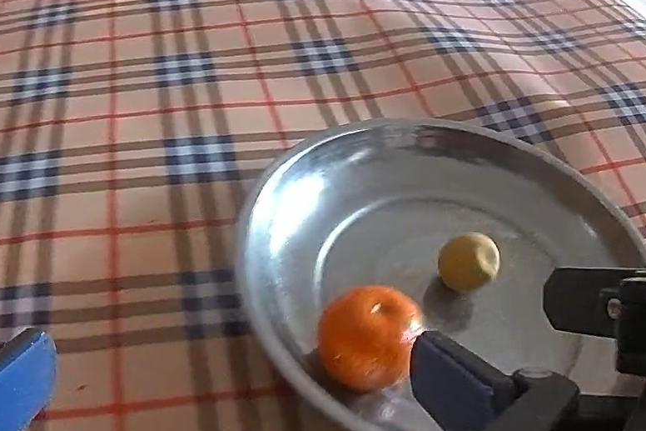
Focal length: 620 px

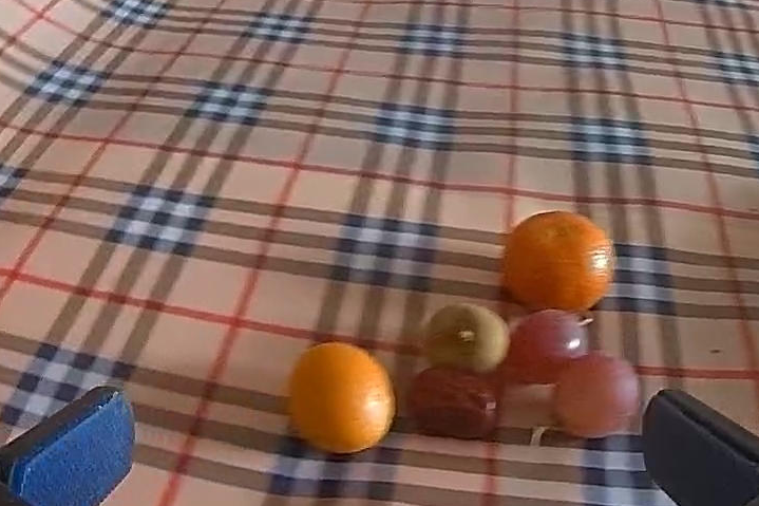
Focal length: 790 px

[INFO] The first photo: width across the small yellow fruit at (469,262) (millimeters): 31
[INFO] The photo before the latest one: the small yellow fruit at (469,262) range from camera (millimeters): 272
